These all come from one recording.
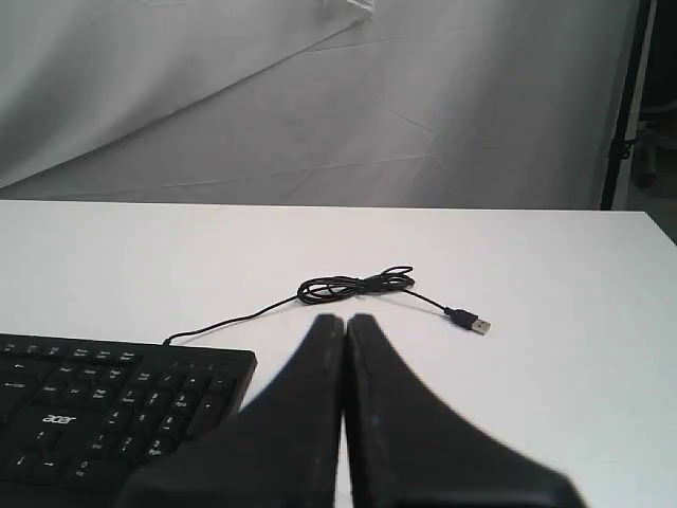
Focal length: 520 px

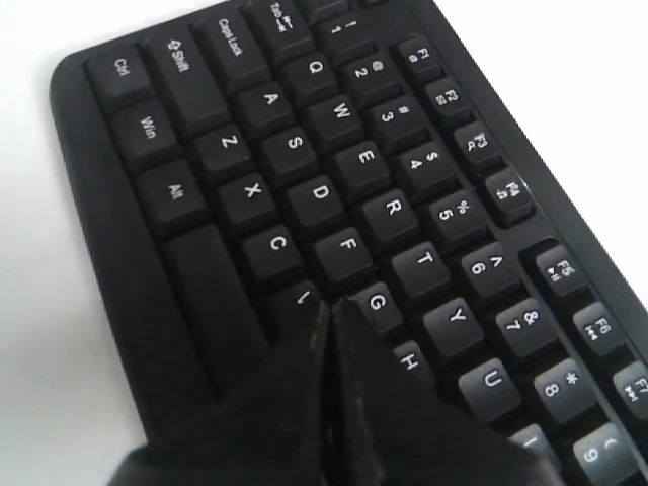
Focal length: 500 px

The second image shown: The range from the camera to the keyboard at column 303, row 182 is 16 cm.
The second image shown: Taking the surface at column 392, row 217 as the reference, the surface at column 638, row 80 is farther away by 5 cm.
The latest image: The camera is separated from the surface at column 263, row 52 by 17 cm.
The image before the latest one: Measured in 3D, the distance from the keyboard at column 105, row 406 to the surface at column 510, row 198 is 91 cm.
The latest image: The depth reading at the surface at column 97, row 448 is 14 cm.
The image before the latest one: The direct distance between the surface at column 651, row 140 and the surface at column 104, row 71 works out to 251 cm.
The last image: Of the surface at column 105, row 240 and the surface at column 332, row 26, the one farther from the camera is the surface at column 332, row 26.
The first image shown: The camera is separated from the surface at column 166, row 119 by 106 cm.
